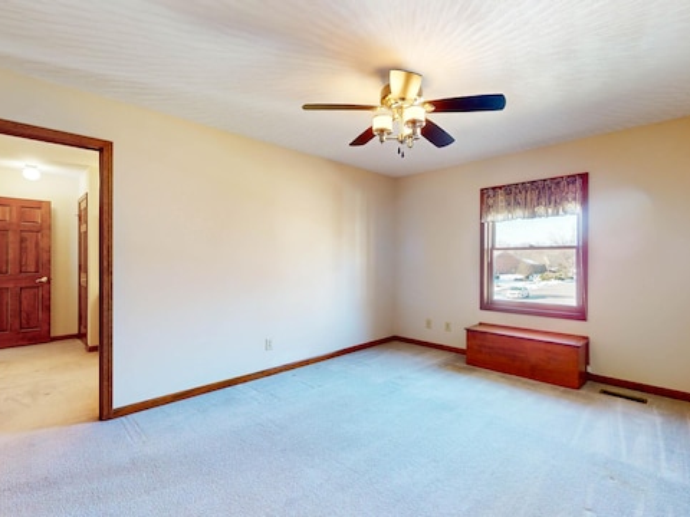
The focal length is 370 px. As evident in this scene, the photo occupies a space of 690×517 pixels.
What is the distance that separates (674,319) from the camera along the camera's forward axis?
3.16 metres

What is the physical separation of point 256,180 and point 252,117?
795 millimetres

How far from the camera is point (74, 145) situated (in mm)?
3087

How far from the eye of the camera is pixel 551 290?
13.4 ft

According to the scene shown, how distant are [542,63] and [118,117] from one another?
328 cm

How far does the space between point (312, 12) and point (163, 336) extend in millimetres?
2903

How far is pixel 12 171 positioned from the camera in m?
5.80

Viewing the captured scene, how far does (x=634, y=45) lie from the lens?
207 cm

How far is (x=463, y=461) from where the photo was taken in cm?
232

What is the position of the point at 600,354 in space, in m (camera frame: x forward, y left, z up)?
(3.61, -2.64, -0.99)

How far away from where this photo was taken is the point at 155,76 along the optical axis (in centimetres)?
277

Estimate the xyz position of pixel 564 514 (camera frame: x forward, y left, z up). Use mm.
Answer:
(1799, -1120, -1308)

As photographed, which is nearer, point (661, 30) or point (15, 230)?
point (661, 30)

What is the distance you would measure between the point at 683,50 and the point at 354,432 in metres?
3.32

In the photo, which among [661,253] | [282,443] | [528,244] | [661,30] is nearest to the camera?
[661,30]

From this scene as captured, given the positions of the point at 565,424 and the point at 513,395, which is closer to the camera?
the point at 565,424

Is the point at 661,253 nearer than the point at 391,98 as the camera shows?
No

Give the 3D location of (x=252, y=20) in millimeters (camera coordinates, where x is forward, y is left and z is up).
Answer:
(2064, 491, 1285)

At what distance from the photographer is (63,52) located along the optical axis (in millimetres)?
2507

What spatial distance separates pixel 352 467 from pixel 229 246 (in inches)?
96.6

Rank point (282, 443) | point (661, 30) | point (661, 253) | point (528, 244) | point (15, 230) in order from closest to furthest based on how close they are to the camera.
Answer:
point (661, 30), point (282, 443), point (661, 253), point (528, 244), point (15, 230)

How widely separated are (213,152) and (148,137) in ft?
1.85

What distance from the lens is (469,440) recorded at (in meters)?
2.58
